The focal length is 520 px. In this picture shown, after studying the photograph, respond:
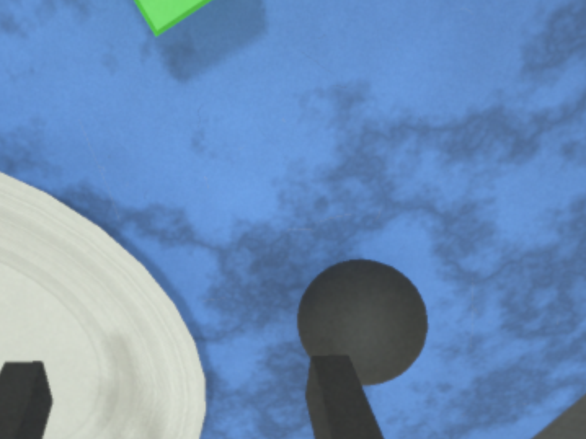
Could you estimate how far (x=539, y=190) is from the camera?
20.4 centimetres

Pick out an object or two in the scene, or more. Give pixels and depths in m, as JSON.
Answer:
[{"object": "ball", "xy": [364, 319], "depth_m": 0.171}]

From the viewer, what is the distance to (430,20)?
16.9cm

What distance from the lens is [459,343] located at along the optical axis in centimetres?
23.7

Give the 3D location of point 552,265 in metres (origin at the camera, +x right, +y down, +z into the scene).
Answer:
(0.098, 0.019, 0.222)

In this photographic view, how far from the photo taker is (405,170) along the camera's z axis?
0.630 feet

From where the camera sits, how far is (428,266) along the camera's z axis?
0.214 meters

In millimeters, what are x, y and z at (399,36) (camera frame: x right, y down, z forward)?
(30, -54, 170)

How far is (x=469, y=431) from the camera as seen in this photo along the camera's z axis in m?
0.268

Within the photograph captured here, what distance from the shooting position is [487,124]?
18.8cm

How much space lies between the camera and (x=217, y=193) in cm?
18.6
